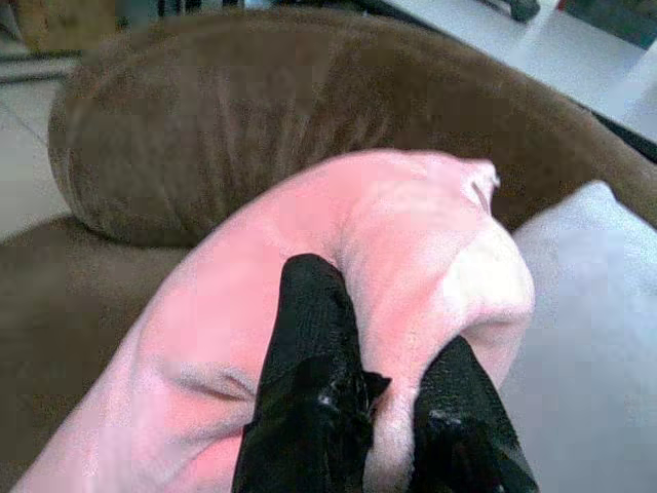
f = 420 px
Checking: how far is the spot at pixel (396,338) from the spot at pixel (112,307)? (in cm) No need to be exact.
53 centimetres.
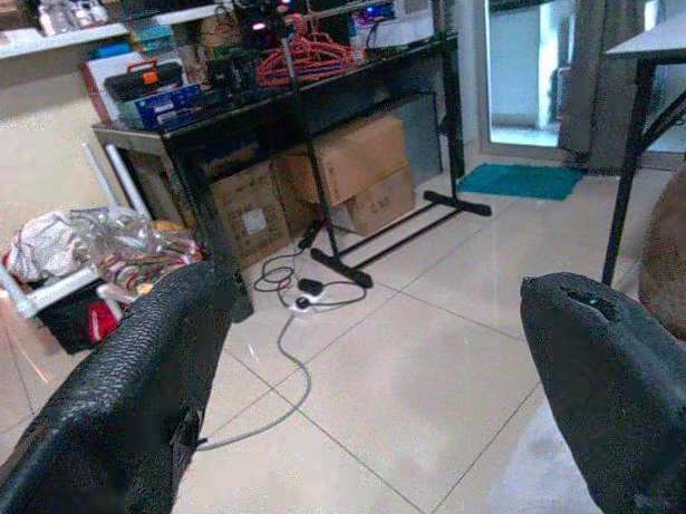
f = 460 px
Checking: how far is the spot at pixel (322,202) from the spot at pixel (83,7)? (in cm) No need to be exact.
125 centimetres.
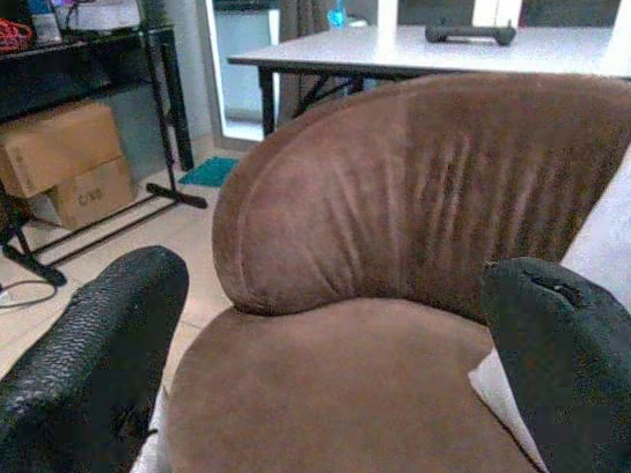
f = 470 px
Checking: how far is the spot at pixel (570,256) from the spot at pixel (453,378)? (in cm) No need to be exact.
23 centimetres.
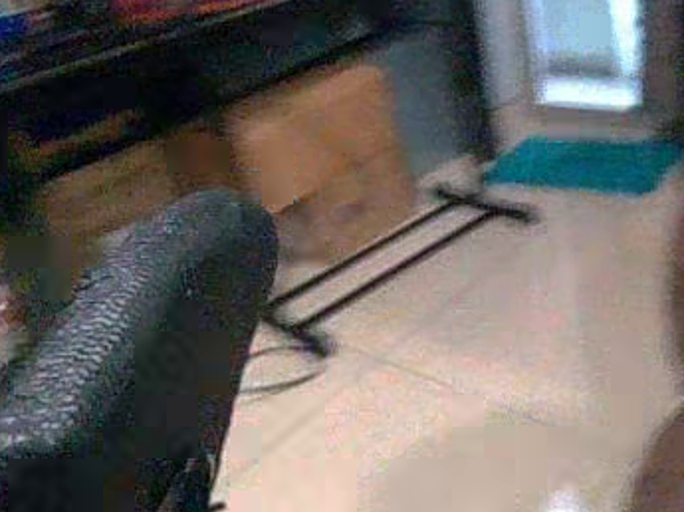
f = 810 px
Checking: how far is the spot at pixel (117,376) from the spot at pixel (681,284)? (in cm) No need to be exact.
77 centimetres.
